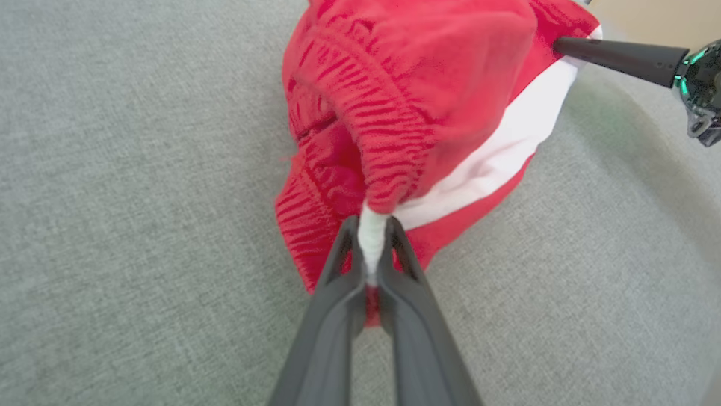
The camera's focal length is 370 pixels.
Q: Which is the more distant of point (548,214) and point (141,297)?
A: Point (548,214).
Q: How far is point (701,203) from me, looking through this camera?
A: About 25.7 centimetres.
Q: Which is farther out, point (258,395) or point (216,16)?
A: Point (216,16).
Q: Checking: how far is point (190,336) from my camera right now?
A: About 11.8 centimetres.
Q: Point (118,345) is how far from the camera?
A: About 11.0 centimetres.
